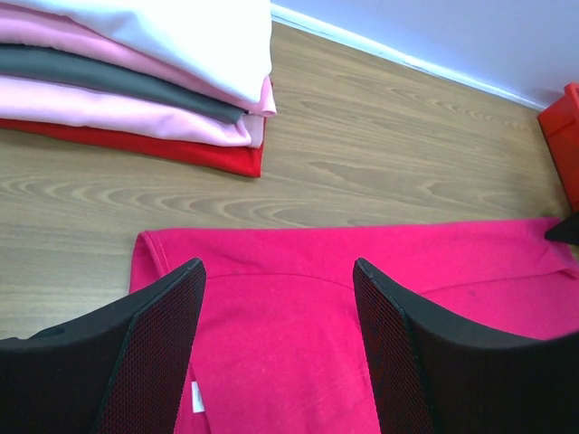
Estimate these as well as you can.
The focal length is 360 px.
Q1. quick check: the point at (74,17) or the point at (219,111) closer to cam?
A. the point at (74,17)
B. the point at (219,111)
A1. A.

Q2. Given the point at (145,90) and the point at (332,284), return the one closer to the camera.
A. the point at (332,284)
B. the point at (145,90)
A2. B.

Q3. I need the actual distance from the shirt seen at (298,344) to the point at (145,90), not the on-screen one.
A. 10.9 inches
B. 22.0 inches
A3. A.

Q4. The point at (548,34) and the shirt seen at (298,344): which of them is farther from the lens?
A. the point at (548,34)
B. the shirt seen at (298,344)
A4. A.

Q5. What's the range from the camera to the point at (267,246)?
A. 14.8 inches
B. 46.3 inches
C. 26.2 inches
A5. A.

Q6. I'd like the distance from the camera to the point at (306,33).
A. 21.1 inches
B. 40.2 inches
C. 76.6 inches
A6. A.

Q7. how far between the point at (74,17) and the point at (548,34)
A. 27.4 inches
B. 113.7 inches
C. 55.8 inches
A7. A.

